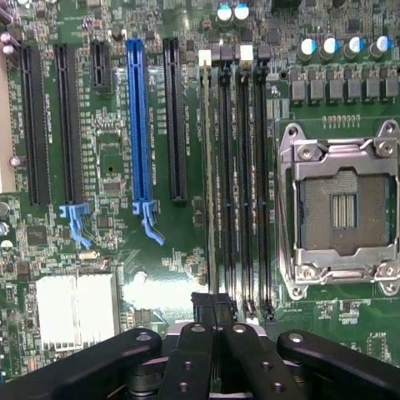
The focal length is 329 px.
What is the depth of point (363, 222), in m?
0.190
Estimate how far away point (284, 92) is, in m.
0.189
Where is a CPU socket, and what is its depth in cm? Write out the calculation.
Pixel: (347, 207)
Edge pixels: (342, 139), (346, 283)
Apparent size = sqrt((346 - 342)**2 + (283 - 139)**2) = 144 px
True size ~ 8.3 cm
Distance from the camera = focal length * true size / apparent size = 329 * 8.3 / 144 = 19.0 cm
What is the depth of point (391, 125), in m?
0.189
